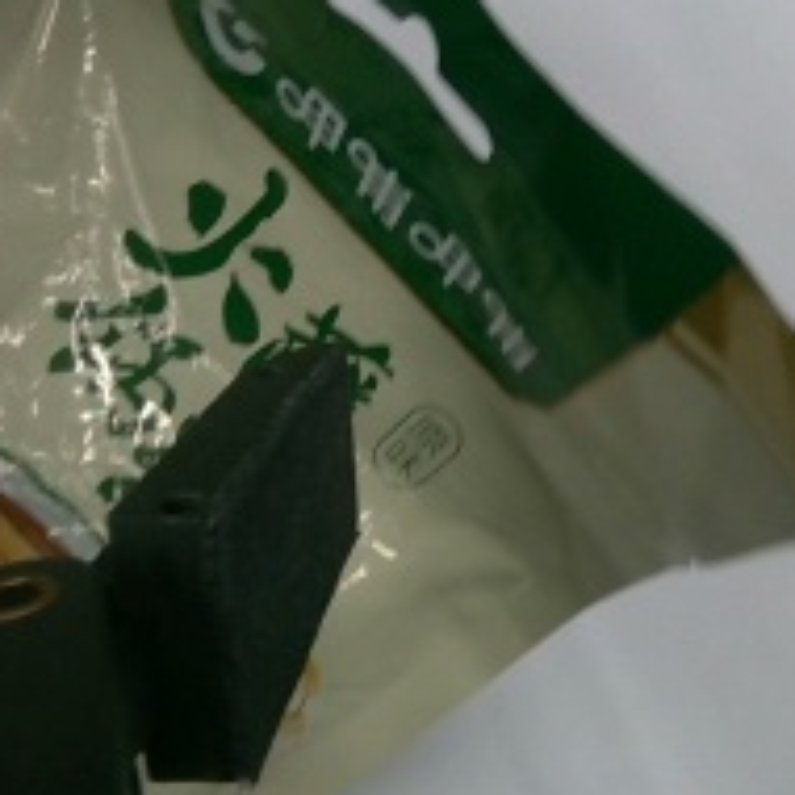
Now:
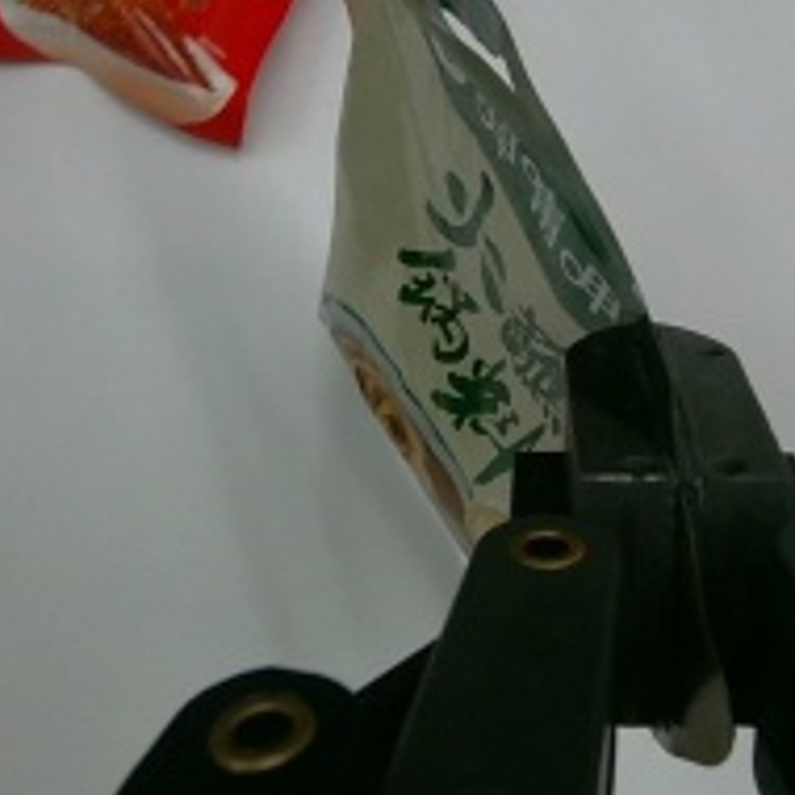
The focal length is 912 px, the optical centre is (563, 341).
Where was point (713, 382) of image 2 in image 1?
on the gripper
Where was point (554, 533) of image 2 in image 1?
on the gripper
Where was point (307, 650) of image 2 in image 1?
out of view
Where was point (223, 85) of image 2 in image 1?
hidden
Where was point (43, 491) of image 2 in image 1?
out of view
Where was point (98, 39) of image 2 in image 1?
out of view
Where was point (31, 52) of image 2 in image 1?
out of view
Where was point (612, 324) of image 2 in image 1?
on the gripper
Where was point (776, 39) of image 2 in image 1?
[770, 76]
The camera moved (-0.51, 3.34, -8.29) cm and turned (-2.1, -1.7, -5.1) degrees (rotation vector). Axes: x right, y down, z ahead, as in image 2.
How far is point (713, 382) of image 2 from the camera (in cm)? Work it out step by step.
Match in image 1: it moves with the camera, so can't triangulate
Depth ≈ 9.1 cm
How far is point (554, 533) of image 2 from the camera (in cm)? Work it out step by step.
Match in image 1: it moves with the camera, so can't triangulate
Depth ≈ 7.1 cm
